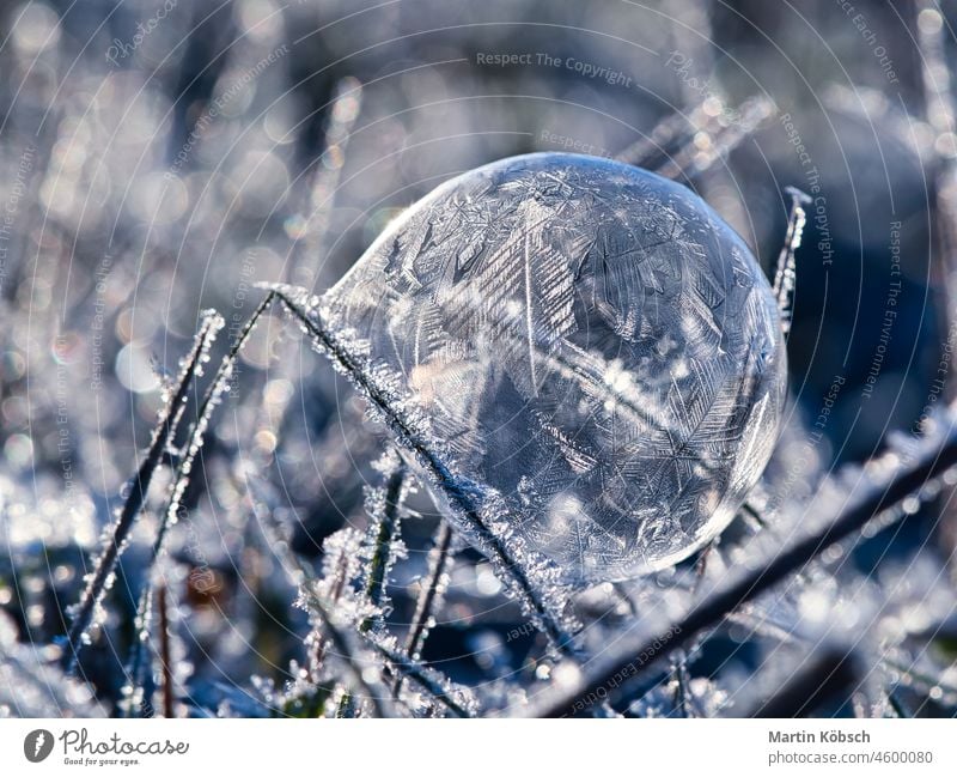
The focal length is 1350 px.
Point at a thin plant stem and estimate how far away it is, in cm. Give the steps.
Location: (136, 495)
Edges: (65, 671), (215, 315)
Size in the image = √((215 - 65)² + (671 - 315)²) = 386 px
Actual size ≈ 3.6 cm
Depth = focal length × actual size / size in the image = 1350 × 3.6 / 386 = 12.6 cm
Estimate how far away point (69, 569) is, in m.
0.158
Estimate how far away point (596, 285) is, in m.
0.111
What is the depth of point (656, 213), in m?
0.114
